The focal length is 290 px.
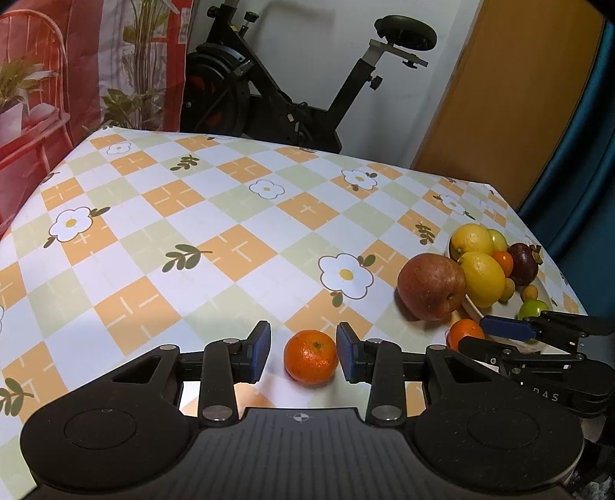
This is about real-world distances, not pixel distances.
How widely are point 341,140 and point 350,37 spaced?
1.629 ft

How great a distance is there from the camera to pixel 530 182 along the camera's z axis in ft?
1.774

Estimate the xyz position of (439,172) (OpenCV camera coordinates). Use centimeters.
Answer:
(34.5, -21.8, 63.9)

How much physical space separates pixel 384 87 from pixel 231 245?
3.697 feet

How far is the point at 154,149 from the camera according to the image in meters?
0.362

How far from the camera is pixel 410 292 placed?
0.235 m

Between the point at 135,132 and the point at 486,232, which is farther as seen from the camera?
the point at 135,132

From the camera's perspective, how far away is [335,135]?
1013 mm

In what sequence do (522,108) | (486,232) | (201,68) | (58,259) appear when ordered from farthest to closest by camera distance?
1. (201,68)
2. (522,108)
3. (486,232)
4. (58,259)

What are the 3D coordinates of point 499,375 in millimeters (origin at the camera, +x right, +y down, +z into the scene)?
(60, 35, 67)

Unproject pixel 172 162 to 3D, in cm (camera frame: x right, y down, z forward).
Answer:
(-17.3, -13.0, 34.3)

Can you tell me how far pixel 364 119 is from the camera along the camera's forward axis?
3.764ft

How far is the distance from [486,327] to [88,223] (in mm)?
410

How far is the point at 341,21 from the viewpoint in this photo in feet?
2.881

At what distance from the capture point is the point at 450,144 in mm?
580

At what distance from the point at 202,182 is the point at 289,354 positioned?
0.239 metres

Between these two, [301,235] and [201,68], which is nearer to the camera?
[301,235]

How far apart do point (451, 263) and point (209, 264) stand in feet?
0.695

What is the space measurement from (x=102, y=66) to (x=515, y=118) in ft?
3.524

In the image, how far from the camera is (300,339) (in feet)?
0.603

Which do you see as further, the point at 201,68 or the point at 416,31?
the point at 201,68

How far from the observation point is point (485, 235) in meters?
0.293

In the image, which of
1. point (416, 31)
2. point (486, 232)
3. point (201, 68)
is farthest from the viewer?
point (201, 68)
